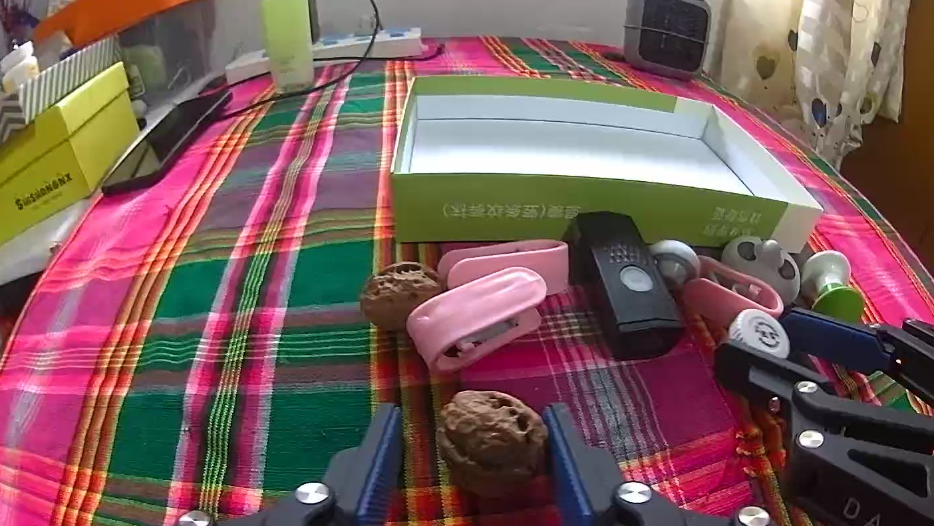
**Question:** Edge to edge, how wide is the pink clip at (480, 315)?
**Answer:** 25 millimetres.

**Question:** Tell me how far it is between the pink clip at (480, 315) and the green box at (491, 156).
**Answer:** 146 millimetres.

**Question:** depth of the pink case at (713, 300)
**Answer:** 151 millimetres.

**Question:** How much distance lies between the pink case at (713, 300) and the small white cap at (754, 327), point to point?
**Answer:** 24 millimetres.

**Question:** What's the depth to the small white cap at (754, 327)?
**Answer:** 132 millimetres.

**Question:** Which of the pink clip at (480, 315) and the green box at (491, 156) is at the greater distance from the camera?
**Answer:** The green box.

